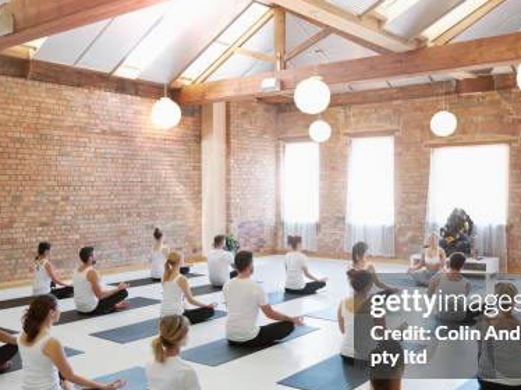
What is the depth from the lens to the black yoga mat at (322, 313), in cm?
590.6
